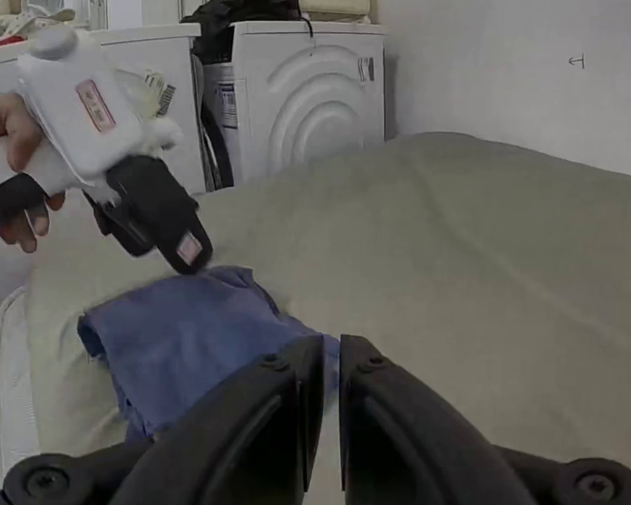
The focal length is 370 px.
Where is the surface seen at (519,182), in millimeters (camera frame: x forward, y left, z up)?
(654, -406, 125)

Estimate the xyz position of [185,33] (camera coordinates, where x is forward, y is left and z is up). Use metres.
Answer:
(0.644, 0.280, 0.441)

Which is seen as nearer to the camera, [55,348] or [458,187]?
[55,348]

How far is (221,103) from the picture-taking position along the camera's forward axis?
0.81m

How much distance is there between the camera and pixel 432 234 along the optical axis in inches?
19.48

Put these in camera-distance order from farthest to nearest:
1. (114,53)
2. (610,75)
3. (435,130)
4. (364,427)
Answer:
(435,130) > (610,75) > (114,53) > (364,427)

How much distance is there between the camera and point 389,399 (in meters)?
0.08

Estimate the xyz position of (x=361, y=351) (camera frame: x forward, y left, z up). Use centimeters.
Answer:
(10.1, -1.2, -2.8)

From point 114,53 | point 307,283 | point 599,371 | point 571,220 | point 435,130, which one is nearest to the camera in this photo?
point 599,371

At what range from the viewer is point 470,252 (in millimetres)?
445

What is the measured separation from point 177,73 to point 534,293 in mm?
735

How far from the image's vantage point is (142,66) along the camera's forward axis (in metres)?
0.61

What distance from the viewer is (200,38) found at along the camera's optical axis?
28.56 inches

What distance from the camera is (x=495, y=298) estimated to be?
0.36 metres

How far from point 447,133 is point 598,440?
103.8cm

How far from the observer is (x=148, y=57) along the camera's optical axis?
611 mm

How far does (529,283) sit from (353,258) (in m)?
0.21

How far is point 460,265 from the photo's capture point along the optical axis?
42.4 centimetres

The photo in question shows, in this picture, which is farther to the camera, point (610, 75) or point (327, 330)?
point (610, 75)

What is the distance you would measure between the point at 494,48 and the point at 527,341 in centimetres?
94.7

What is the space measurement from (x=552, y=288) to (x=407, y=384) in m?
0.36

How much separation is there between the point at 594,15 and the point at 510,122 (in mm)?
404

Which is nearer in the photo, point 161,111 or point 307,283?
point 307,283
